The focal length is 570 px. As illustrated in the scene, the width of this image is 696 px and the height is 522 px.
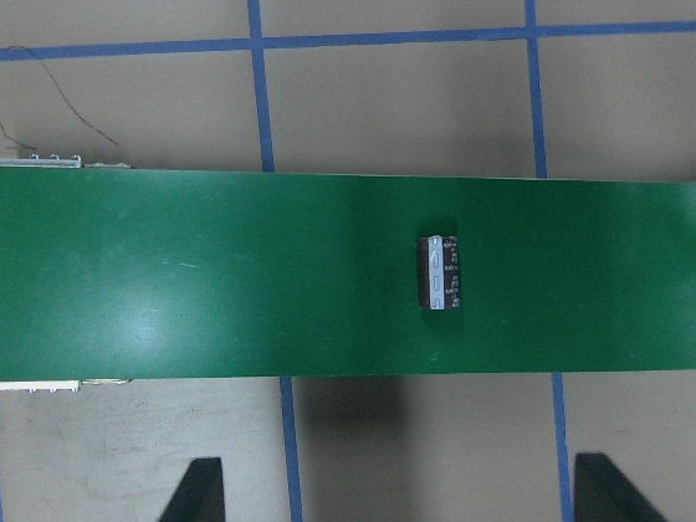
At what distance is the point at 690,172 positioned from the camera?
1.760 feet

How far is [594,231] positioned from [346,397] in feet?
0.812

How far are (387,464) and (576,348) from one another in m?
0.190

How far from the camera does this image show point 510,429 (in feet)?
1.698

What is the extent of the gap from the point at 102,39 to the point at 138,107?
6.4cm

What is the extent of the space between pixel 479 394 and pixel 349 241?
0.638ft

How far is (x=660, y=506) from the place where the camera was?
53.3 cm

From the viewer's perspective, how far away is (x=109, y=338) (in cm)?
41.3

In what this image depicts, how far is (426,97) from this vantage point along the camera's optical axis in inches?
20.10

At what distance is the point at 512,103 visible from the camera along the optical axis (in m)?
0.519

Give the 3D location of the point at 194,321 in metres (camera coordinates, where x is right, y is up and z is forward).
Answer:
(-0.112, -0.044, 0.420)

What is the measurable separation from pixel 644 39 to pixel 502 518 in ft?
1.510

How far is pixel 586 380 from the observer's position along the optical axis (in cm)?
52.5

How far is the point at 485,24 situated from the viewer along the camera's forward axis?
516mm

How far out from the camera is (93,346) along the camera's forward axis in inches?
16.21

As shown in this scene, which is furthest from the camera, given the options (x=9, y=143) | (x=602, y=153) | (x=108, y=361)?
(x=602, y=153)

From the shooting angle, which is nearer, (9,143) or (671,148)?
(9,143)

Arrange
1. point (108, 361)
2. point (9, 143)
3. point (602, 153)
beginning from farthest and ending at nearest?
point (602, 153) → point (9, 143) → point (108, 361)

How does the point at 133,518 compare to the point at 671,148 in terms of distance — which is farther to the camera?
the point at 671,148

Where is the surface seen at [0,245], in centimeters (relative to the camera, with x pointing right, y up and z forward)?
(-24.5, 1.1, 40.6)

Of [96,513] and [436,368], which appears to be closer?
[436,368]

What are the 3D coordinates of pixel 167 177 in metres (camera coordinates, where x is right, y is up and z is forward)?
(-0.132, 0.061, 0.421)

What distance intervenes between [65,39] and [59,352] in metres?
0.261
